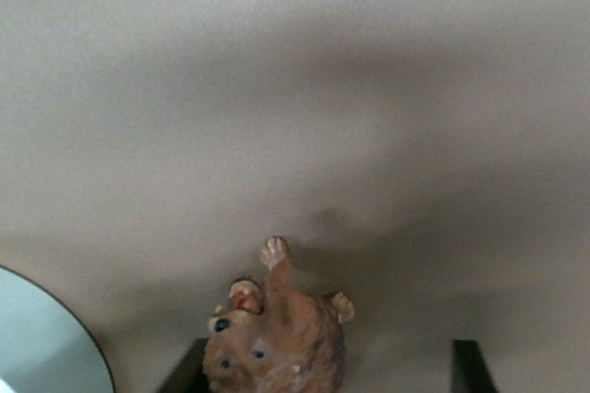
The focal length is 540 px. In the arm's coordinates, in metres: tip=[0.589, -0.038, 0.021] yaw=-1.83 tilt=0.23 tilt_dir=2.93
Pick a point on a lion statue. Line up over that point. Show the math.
Lion statue: at (276, 370)
Where the gripper would land: (336, 363)
Offset right in the picture ≈ -0.012 m
Offset up in the picture ≈ 0.025 m
Picture right, in the arm's axes = (cos(yaw), sin(yaw)) = (cos(-1.83), sin(-1.83)) = (-0.256, -0.967)
Picture up, in the arm's axes = (-sin(yaw), cos(yaw)) = (0.967, -0.256)
Move = offset right · picture right + offset up · picture up = -0.012 · (-0.256, -0.967) + 0.025 · (0.967, -0.256) = (0.027, 0.005) m
Target = tip + move = (0.589, -0.038) + (0.027, 0.005) = (0.616, -0.033) m
Length of the move = √(0.027² + 0.005²) = 0.027 m
Lined up to begin with (within 0.02 m)? 0.027 ≥ 0.02, so no
